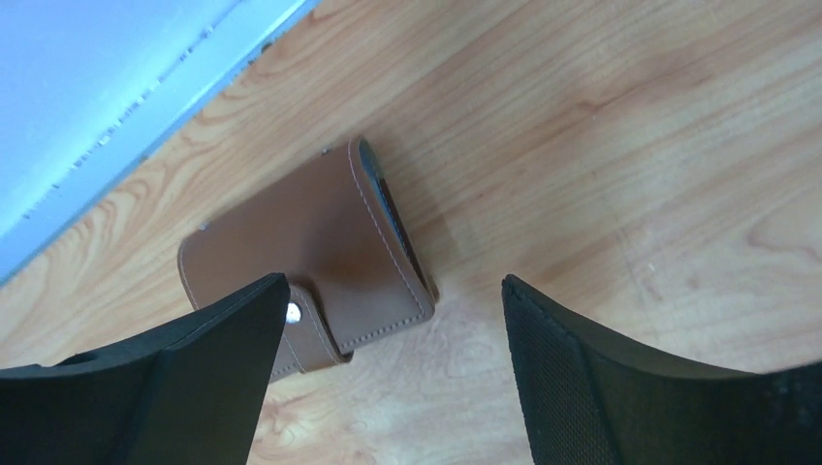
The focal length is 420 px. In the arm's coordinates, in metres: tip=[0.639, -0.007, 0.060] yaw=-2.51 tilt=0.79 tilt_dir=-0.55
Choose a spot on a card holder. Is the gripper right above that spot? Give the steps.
Card holder: at (315, 230)
Spot straight below the gripper: (390, 285)
Gap right in the image: about -0.030 m
Gap up in the image: about 0.018 m
Image right, in the arm's axes = (cos(yaw), sin(yaw)) = (cos(-2.51), sin(-2.51)) = (-0.807, -0.590)
Image up, in the arm's axes = (-sin(yaw), cos(yaw)) = (0.590, -0.807)
Move = gap right * image right + gap up * image up = -0.030 * (-0.807, -0.590) + 0.018 * (0.590, -0.807) = (0.035, 0.003) m
Goal = tip + move = (0.639, -0.007) + (0.035, 0.003) = (0.674, -0.004) m
Length of the move = sqrt(0.035^2 + 0.003^2) = 0.035 m
Lined up (within 0.02 m)? 0.035 >= 0.02, so no
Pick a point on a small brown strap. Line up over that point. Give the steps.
Small brown strap: at (306, 354)
Spot straight below the gripper: (390, 285)
Gap right in the image: about -0.038 m
Gap up in the image: about -0.033 m
Image right, in the arm's axes = (cos(yaw), sin(yaw)) = (cos(-2.51), sin(-2.51)) = (-0.807, -0.590)
Image up, in the arm's axes = (-sin(yaw), cos(yaw)) = (0.590, -0.807)
Move = gap right * image right + gap up * image up = -0.038 * (-0.807, -0.590) + (-0.033) * (0.590, -0.807) = (0.011, 0.049) m
Goal = tip + move = (0.639, -0.007) + (0.011, 0.049) = (0.650, 0.042) m
Length of the move = sqrt(0.011^2 + 0.049^2) = 0.050 m
Lined up already (within 0.02 m)? 0.050 >= 0.02, so no
